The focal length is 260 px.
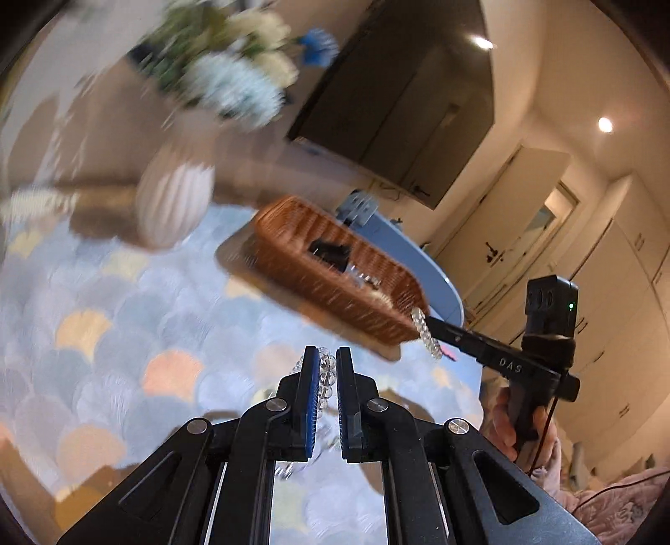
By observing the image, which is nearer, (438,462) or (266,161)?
(438,462)

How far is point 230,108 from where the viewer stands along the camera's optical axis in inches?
6.88

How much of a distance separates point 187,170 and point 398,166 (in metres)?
0.511

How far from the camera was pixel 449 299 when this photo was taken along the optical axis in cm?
58.1

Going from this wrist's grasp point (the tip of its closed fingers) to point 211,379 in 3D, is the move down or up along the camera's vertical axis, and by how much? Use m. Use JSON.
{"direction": "down", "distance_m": 0.045}

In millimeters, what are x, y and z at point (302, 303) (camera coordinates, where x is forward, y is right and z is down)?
(337, -36, 23)

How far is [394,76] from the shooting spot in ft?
1.057

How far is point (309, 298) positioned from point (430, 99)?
50.7 cm

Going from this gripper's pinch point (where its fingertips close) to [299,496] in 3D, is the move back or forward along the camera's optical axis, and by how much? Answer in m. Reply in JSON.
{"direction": "forward", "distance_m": 0.024}

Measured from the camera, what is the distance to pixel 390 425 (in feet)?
0.228

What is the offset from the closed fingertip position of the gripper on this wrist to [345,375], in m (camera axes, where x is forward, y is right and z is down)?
(-0.032, 0.007, 0.000)

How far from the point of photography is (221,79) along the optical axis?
147mm

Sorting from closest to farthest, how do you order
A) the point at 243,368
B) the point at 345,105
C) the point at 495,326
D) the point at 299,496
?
the point at 299,496 < the point at 243,368 < the point at 345,105 < the point at 495,326

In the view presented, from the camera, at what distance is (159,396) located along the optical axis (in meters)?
0.156

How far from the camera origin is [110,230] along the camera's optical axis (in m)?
0.224

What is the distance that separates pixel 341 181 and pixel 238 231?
39.0 centimetres

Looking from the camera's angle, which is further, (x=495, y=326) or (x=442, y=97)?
(x=495, y=326)

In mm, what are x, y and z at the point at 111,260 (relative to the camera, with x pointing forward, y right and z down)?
(204, -235, -28)

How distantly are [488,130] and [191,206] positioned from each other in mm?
1218

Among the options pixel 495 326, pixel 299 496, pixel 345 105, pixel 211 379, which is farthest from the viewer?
pixel 495 326

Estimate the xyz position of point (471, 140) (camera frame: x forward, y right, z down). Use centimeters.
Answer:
(78.8, 55.9, -57.5)

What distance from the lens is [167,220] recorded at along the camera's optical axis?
229 mm

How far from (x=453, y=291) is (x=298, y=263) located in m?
0.438

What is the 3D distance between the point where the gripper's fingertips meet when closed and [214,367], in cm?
13.1

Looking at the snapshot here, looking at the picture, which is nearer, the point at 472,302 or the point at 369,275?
the point at 369,275

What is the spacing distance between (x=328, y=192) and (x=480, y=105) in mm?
646

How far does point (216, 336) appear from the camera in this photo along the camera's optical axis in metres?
0.230
